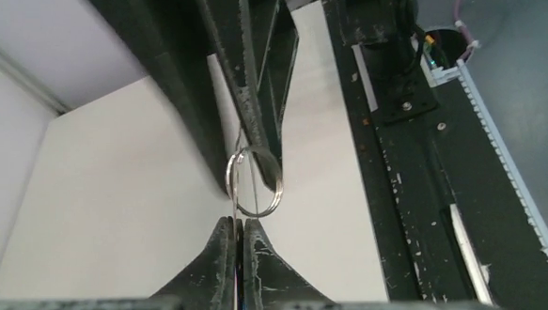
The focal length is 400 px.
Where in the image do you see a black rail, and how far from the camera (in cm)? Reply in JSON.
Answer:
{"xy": [410, 139], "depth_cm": 52.8}

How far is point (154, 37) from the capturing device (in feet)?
0.459

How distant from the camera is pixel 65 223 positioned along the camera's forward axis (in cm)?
72.4

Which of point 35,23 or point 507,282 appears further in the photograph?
point 35,23

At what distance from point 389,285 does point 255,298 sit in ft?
1.324

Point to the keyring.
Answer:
(256, 182)

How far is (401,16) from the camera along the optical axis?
494 mm

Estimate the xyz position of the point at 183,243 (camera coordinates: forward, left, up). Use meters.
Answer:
(0.583, 0.134, -0.132)

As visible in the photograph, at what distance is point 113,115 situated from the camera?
863 millimetres

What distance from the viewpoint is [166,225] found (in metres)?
0.617

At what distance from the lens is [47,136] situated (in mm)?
933

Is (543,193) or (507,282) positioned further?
(543,193)

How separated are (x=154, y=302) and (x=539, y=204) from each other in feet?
1.580

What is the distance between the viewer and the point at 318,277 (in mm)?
478

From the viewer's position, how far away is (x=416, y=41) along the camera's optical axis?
59.6 centimetres

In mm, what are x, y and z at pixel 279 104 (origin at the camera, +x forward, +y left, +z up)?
(178, -2, 22)

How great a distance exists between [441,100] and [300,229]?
0.808 feet

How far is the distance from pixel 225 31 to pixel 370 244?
38.9cm

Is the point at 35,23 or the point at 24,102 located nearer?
the point at 35,23
